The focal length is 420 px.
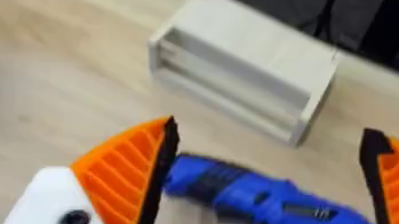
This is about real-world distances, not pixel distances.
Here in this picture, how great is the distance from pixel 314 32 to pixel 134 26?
1.261 m

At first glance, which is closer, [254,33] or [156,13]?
[254,33]

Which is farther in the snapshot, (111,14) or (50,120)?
(111,14)

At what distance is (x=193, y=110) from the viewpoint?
1.498 ft

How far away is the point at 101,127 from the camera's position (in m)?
0.439

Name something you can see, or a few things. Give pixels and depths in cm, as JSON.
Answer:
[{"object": "blue screwdriver", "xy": [268, 208], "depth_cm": 35.7}]

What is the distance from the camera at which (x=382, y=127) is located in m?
0.457

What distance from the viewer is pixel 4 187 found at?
401mm

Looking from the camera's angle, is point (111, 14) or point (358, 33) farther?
point (358, 33)

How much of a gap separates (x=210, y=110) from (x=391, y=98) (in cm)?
22.3

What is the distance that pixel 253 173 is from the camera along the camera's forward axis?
1.248ft

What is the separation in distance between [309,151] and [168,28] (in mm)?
198

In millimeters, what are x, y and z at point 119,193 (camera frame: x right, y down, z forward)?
(-27, 28, 148)

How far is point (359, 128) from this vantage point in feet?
1.489

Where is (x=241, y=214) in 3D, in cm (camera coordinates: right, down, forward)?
(3.7, 9.0, 36.6)

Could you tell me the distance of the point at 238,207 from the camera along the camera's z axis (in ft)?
1.194

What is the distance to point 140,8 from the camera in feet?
1.769

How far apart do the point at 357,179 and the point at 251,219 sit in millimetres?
132
